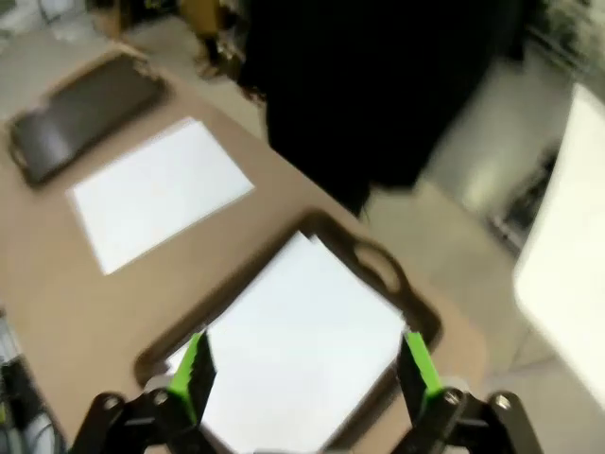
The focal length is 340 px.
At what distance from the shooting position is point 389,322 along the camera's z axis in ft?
1.65

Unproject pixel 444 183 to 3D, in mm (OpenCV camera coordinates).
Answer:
(775, -292, 1773)

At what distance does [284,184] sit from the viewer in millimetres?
600

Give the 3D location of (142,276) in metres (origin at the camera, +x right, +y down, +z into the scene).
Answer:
(-0.256, 0.063, 0.496)

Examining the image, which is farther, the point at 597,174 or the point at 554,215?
the point at 597,174

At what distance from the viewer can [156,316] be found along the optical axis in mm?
471

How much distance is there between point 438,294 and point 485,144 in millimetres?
1874

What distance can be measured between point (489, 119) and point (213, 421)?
246.8 centimetres

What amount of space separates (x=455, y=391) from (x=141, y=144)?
68.1 cm

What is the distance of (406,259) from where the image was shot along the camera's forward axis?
154.6 centimetres

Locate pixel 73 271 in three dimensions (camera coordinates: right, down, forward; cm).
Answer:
(-39.0, 5.9, 48.2)

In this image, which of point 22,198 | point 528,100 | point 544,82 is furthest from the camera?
point 544,82

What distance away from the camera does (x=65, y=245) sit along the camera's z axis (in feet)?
1.64

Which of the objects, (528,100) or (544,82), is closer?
(528,100)

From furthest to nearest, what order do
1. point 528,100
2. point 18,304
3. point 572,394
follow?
1. point 528,100
2. point 572,394
3. point 18,304

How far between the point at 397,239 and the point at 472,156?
0.84m

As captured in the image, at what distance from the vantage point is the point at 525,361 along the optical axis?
1389 mm

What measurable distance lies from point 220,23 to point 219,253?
70.66 inches

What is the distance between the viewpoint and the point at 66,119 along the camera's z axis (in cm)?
62.9

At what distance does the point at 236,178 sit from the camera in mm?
597

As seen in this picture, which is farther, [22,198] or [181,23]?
[181,23]

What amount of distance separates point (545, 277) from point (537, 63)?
11.445ft

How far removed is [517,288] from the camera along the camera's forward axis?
0.58 meters
